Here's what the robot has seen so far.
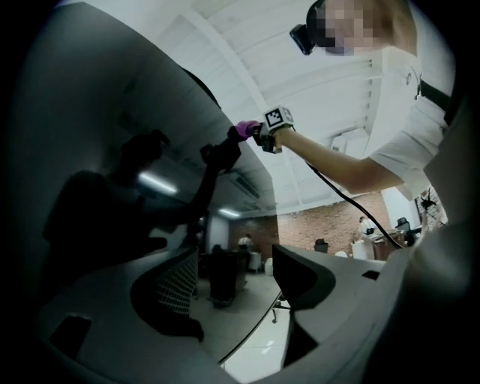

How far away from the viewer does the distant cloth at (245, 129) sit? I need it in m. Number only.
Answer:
0.41
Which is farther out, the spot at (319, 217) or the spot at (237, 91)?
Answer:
spot at (319, 217)
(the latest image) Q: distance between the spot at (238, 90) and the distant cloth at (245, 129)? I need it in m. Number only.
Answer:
1.26
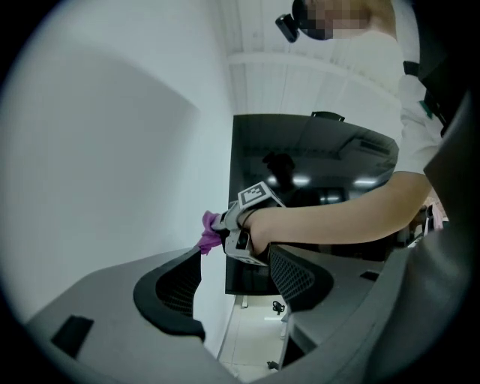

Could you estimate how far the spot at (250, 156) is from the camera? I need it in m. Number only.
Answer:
0.40
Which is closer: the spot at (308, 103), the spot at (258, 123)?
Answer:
spot at (258, 123)
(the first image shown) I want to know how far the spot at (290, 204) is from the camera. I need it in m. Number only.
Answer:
4.38
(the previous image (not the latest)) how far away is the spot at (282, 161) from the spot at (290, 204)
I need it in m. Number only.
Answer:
2.67
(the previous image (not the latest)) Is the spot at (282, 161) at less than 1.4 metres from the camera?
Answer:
no
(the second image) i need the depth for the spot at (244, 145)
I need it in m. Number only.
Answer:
0.42
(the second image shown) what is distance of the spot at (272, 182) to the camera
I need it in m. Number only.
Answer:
0.36
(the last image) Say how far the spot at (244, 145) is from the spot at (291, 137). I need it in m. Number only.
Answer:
0.19
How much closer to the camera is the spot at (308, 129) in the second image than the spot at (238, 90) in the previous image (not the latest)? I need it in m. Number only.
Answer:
0.72
